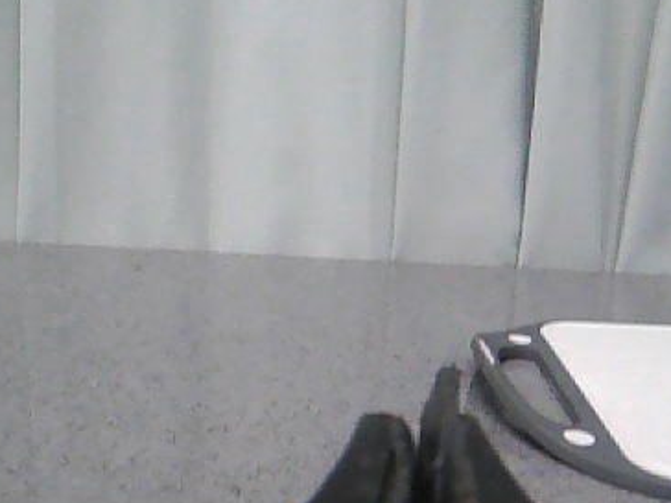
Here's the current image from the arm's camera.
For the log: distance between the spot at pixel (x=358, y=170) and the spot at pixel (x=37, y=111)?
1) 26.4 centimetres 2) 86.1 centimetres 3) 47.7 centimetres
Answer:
1)
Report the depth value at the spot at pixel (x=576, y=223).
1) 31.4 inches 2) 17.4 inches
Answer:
1)
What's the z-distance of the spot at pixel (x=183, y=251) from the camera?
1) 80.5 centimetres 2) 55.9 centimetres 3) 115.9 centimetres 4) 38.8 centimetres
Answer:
1)
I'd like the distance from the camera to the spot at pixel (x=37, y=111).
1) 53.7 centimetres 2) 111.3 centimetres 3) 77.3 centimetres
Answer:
3)
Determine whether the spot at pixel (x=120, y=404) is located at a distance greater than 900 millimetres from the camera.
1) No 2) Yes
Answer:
1)
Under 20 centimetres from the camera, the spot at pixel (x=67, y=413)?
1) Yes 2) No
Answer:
2)
